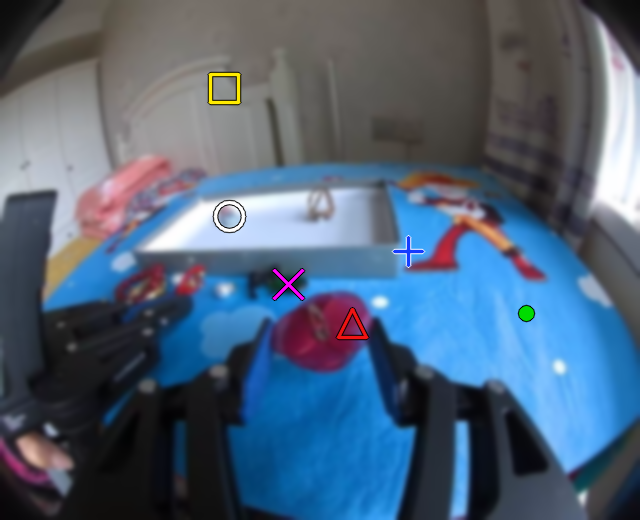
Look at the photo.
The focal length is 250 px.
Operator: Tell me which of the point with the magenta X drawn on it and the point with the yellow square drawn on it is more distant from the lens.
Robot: The point with the yellow square drawn on it.
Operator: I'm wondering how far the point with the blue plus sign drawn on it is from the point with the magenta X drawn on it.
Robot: Approx. 11.7 cm.
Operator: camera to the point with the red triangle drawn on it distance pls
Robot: Approx. 10.8 cm.
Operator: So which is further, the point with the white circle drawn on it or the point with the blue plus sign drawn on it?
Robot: The point with the white circle drawn on it.
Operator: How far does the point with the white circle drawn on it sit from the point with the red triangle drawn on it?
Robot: Approx. 26.0 cm.
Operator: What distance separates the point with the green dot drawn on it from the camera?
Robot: Approx. 14.0 cm.
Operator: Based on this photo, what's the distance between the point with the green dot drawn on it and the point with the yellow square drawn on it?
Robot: Approx. 115.3 cm.
